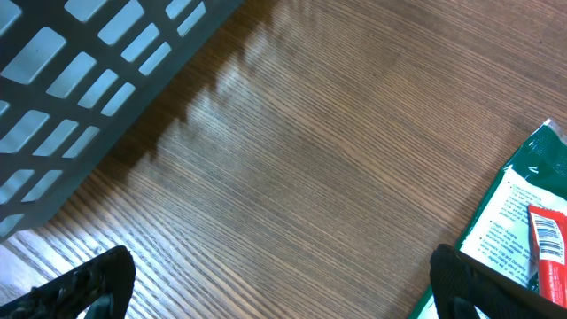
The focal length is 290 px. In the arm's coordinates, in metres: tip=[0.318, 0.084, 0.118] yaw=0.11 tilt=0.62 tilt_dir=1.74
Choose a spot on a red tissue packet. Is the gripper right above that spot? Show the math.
Red tissue packet: pixel (547, 225)
Going straight down, the gripper lands at: (288, 229)
Offset right in the image ~ 0.180 m
Offset up in the image ~ 0.007 m
Image right, in the arm's axes = (cos(yaw), sin(yaw)) = (cos(0.11), sin(0.11)) = (0.994, 0.110)
Image up, in the arm's axes = (-sin(yaw), cos(yaw)) = (-0.110, 0.994)
Move = offset right * image right + offset up * image up = 0.180 * (0.994, 0.110) + 0.007 * (-0.110, 0.994) = (0.178, 0.027) m
Goal = tip + move = (0.318, 0.084) + (0.178, 0.027) = (0.496, 0.111) m
Length of the move = sqrt(0.178**2 + 0.027**2) = 0.180 m
Lined up (within 0.02 m)? 0.180 >= 0.02, so no
